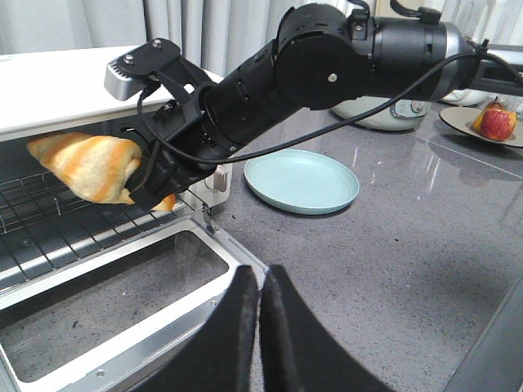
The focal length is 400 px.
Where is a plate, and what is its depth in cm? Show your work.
Pixel: (298, 181)
Edge pixels: (244, 172), (358, 191)
Size in the image = sqrt((358 - 244)^2 + (191 - 172)^2) = 116 px
Physical size: about 19.2 cm
Depth = focal length * physical size / size in the image = 400 * 19.2 / 116 = 66.2 cm
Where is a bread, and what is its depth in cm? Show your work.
Pixel: (95, 165)
Edge pixels: (39, 161), (132, 172)
Size in the image = sqrt((132 - 39)^2 + (172 - 161)^2) = 94 px
Physical size: about 9.0 cm
Depth = focal length * physical size / size in the image = 400 * 9.0 / 94 = 38.3 cm
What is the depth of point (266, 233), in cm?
57.5
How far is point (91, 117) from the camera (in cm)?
37.5
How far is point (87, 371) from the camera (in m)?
0.335
